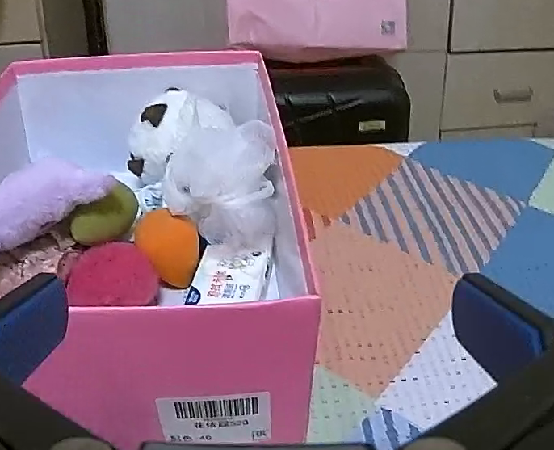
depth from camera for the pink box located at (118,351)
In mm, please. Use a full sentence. The estimated depth of the pink box located at (118,351) from the camera is 232 millimeters.
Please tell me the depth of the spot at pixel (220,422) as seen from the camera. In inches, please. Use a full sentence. Seen from the camera, the spot at pixel (220,422) lies at a depth of 10.3 inches.
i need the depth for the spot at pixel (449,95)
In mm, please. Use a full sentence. Measured from the camera, the spot at pixel (449,95) is 1266 millimeters away.
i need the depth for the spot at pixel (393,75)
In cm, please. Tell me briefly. The spot at pixel (393,75) sits 105.9 centimeters from the camera.
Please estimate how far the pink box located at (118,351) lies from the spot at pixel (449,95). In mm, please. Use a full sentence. The Euclidean distance from the pink box located at (118,351) to the spot at pixel (449,95) measures 1171 millimeters.
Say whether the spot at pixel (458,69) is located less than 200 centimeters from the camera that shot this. yes
